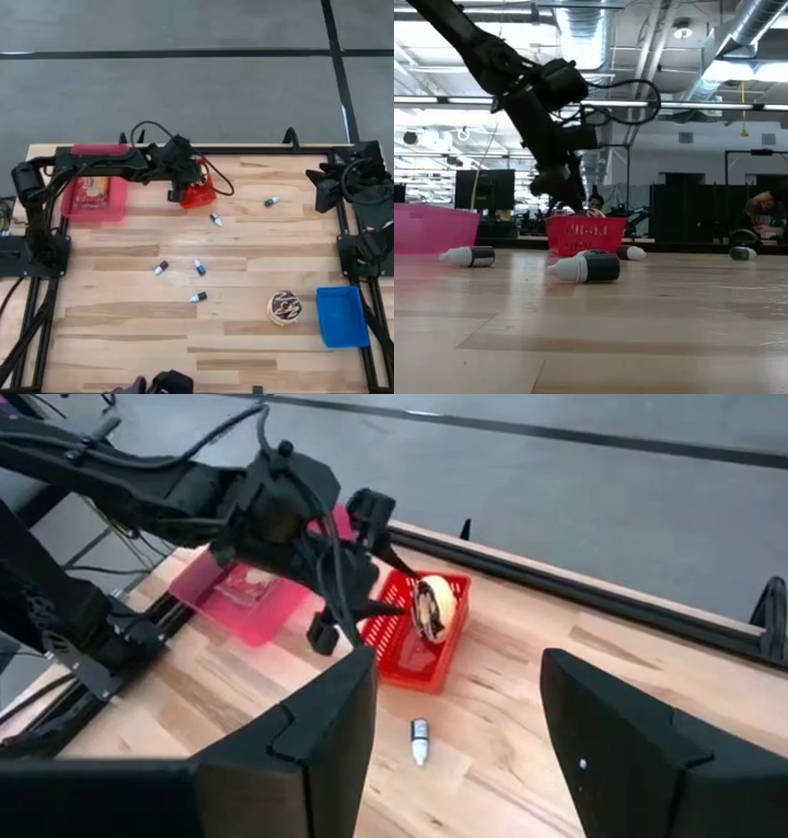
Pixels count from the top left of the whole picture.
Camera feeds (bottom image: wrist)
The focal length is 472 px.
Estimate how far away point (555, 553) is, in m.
1.734
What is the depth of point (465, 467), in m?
2.226
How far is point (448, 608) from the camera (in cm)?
56.1
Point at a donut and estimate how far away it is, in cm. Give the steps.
Location: (438, 606)
Endpoints: (435, 576), (435, 644)
Span in the image = 644 - 576 = 68 px
Actual span ≈ 8.3 cm
Distance = focal length * actual span / span in the image = 472 * 8.3 / 68 = 57.6 cm
